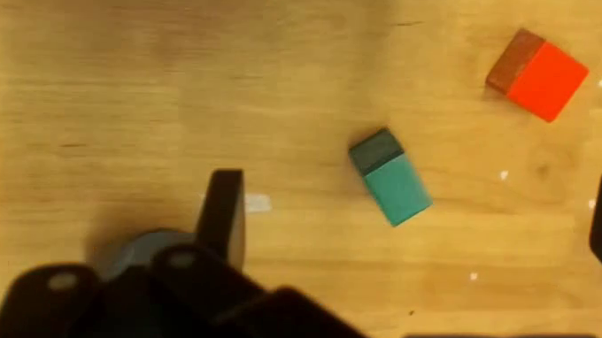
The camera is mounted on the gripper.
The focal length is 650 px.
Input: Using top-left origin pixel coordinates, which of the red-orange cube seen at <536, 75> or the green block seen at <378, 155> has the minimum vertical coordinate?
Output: the red-orange cube
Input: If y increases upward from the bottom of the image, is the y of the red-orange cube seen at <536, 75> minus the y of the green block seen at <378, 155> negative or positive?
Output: positive
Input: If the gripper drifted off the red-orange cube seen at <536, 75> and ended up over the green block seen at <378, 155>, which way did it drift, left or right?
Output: left
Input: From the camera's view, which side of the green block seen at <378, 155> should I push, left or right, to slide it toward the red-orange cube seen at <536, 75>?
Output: left
